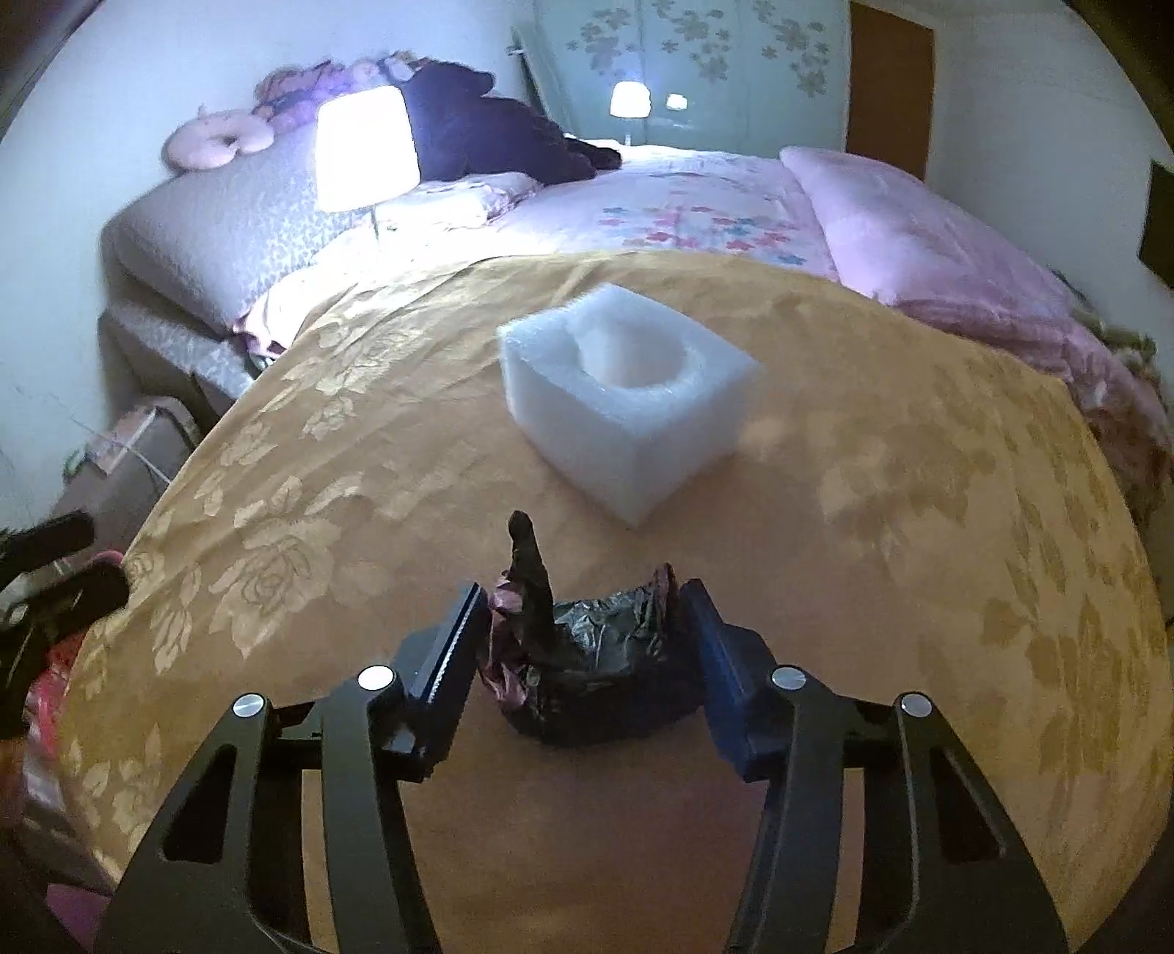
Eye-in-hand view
**Which direction, left or right, would a camera pan that heads away from the gold floral cloth at (917,512)?**
left

**Reading the image line by line, starting at the top like a page of text, which of the white foam block at (623,412) or the crumpled dark plastic wrapper comes later?**
the crumpled dark plastic wrapper

